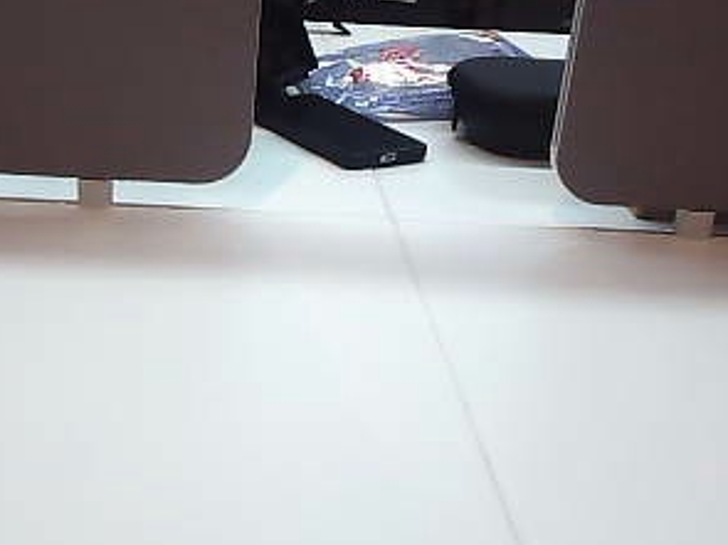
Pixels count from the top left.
Along the optical axis, what's the offset from pixel (114, 146) to pixel (512, 208), in inches? No need to be exact. Number only. 4
Please determine how far apart pixel (371, 422) and pixel (561, 533) are. Measure in inches. No need to be exact. Number only. 4
Are the camera and pixel (371, 422) more than 8.4in apart? Yes.
Tell me the distance from the camera to pixel (294, 457). Measure in inches. No need to be exact. Number only. 18
I want to know how far pixel (694, 430) is from the camera. Measure in inches. No need to be exact. Number only. 21
What's the depth to pixel (561, 533), in inches? No need to be exact. Number only. 17
